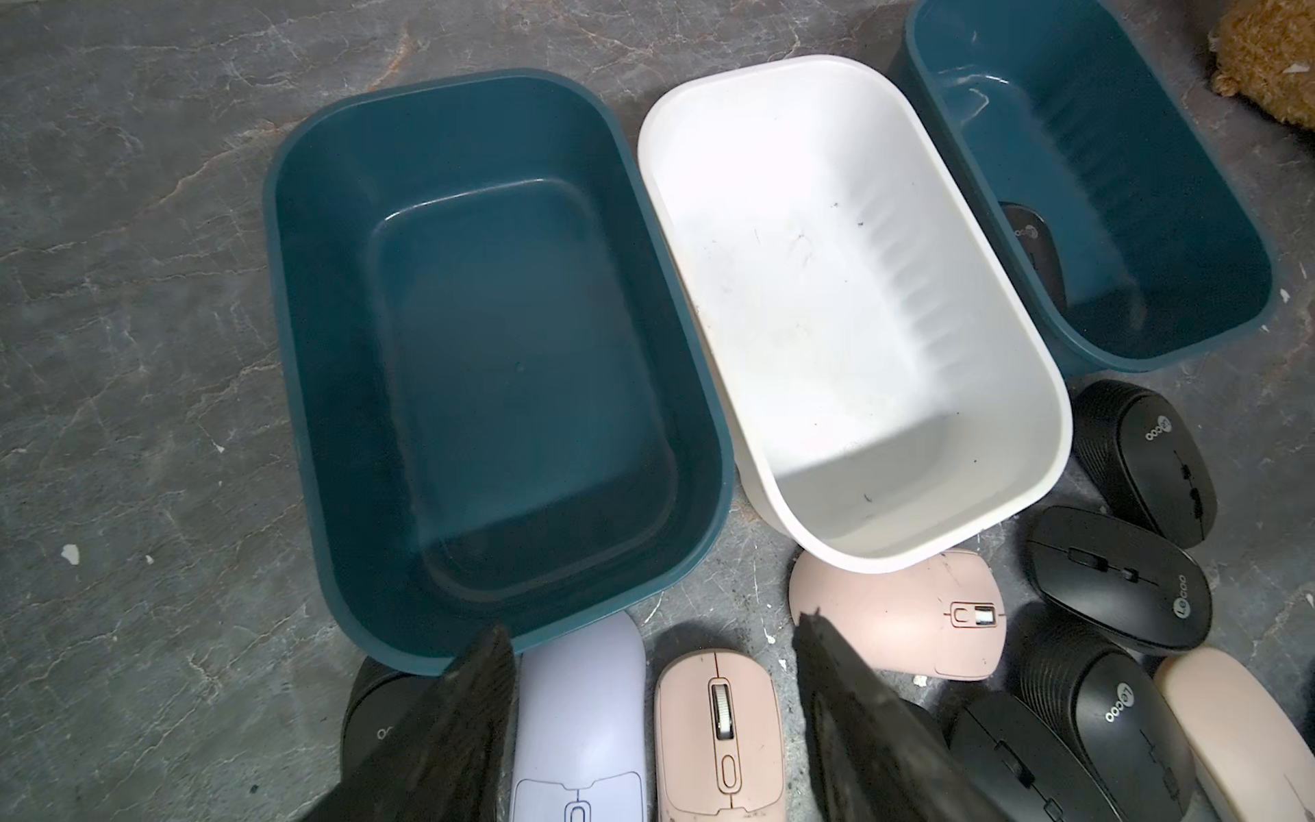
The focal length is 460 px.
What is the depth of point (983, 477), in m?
0.240
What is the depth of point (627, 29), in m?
0.334
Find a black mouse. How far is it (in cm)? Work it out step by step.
Location: (1107, 569)
Edges: (1094, 625), (1149, 530)
Size in the image = √((1149 - 1094)² + (625 - 530)²) = 110 px
Actual size ≈ 5.8 cm
Depth = focal length × actual size / size in the image = 460 × 5.8 / 110 = 24.3 cm
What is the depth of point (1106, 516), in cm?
25.9
